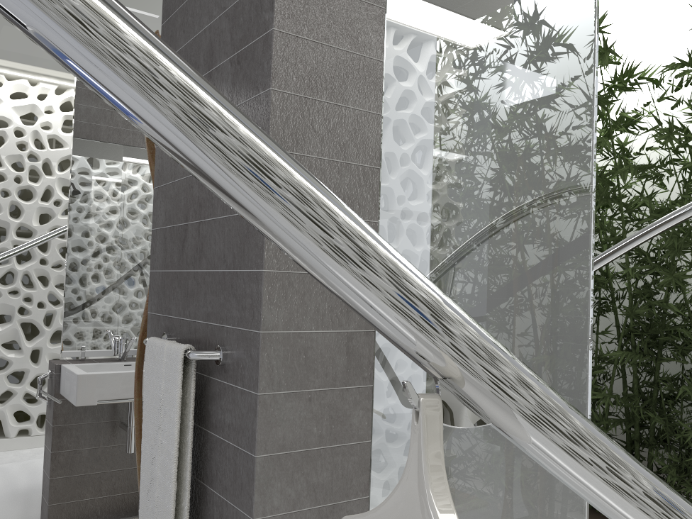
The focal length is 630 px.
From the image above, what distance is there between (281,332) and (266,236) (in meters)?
0.94

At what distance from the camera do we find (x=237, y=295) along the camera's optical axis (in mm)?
1465

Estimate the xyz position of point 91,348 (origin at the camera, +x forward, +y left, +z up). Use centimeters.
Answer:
(346, 139, -49)

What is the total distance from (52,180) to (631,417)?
16.4 ft

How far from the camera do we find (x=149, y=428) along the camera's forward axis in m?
1.67

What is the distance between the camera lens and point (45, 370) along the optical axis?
5.37 meters

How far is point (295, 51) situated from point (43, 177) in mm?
4683

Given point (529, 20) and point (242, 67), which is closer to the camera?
point (242, 67)

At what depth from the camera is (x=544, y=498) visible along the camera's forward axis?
1.89 meters

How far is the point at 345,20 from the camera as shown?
4.92 ft

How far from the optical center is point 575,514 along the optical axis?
1.97m

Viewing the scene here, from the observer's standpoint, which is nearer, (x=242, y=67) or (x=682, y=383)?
(x=242, y=67)

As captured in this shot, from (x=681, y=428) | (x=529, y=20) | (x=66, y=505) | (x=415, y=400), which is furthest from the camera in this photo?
(x=681, y=428)

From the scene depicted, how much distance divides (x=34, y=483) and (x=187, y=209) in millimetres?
3076

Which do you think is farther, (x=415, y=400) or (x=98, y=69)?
(x=415, y=400)

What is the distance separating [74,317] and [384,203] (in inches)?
97.1

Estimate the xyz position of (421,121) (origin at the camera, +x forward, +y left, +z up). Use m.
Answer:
(1.63, -0.20, 0.36)

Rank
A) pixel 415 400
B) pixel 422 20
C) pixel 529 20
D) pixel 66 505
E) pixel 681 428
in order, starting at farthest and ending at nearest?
1. pixel 681 428
2. pixel 66 505
3. pixel 529 20
4. pixel 422 20
5. pixel 415 400

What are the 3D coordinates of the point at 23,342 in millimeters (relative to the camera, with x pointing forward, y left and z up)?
(5280, 2704, -698)

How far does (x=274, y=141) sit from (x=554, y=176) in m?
1.64

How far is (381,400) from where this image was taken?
1.54 metres

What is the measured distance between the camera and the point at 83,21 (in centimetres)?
41

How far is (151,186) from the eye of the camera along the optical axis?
3.66 meters
